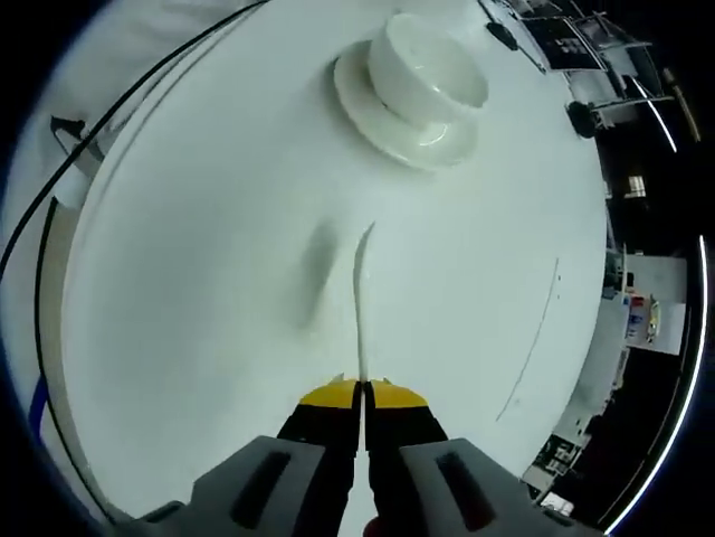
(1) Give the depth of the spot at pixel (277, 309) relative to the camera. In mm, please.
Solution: Estimated at 154 millimetres.
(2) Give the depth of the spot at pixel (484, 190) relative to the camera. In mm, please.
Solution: Estimated at 224 millimetres.
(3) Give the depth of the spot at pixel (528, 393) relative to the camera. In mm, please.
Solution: Estimated at 316 millimetres.
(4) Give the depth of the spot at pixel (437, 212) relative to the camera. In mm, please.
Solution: Estimated at 200 millimetres.
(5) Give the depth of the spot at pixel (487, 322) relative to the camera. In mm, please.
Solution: Estimated at 237 millimetres.
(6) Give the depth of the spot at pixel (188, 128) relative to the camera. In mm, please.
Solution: Estimated at 116 millimetres.
